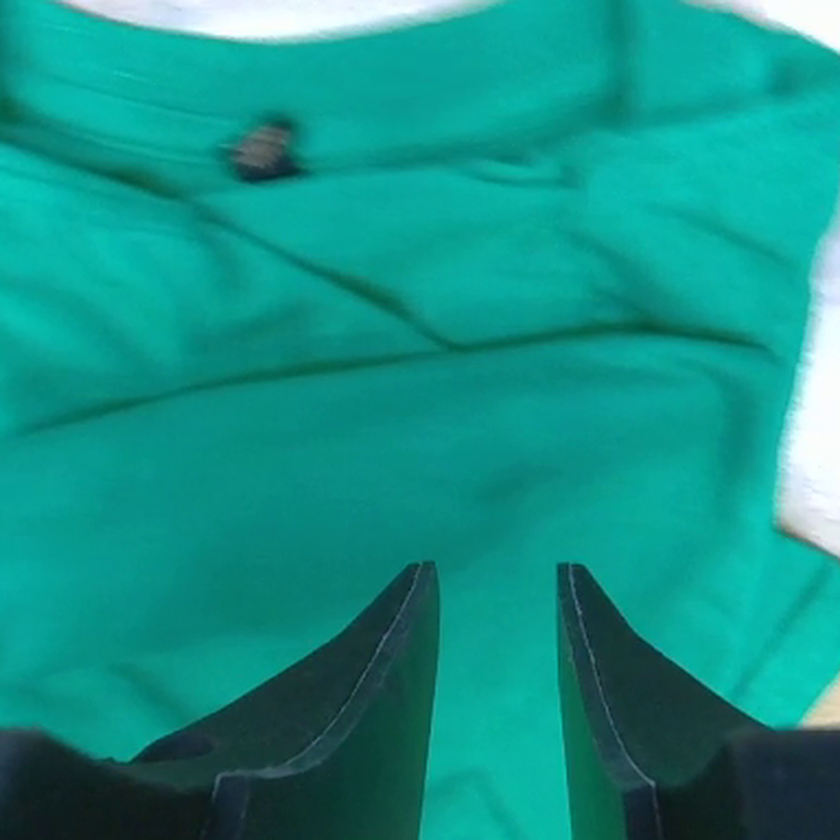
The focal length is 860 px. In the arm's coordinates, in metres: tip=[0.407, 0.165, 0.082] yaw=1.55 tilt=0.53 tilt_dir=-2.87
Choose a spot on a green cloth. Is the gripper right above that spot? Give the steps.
Green cloth: pixel (491, 346)
Spot straight below the gripper: (533, 491)
Error right in the picture: about -0.011 m
Error up in the picture: about 0.030 m
Picture right, in the arm's axes = (cos(yaw), sin(yaw)) = (cos(1.55), sin(1.55)) = (0.021, 1.000)
Picture up, in the arm's axes = (-sin(yaw), cos(yaw)) = (-1.000, 0.021)
Move = error right * picture right + error up * picture up = -0.011 * (0.021, 1.000) + 0.030 * (-1.000, 0.021) = (-0.030, -0.010) m
New position = tip + move = (0.407, 0.165) + (-0.030, -0.010) = (0.377, 0.155) m
Length of the move = sqrt((-0.030)^2 + (-0.010)^2) = 0.032 m
Lined up (within 0.02 m)? 0.032 >= 0.02, so no
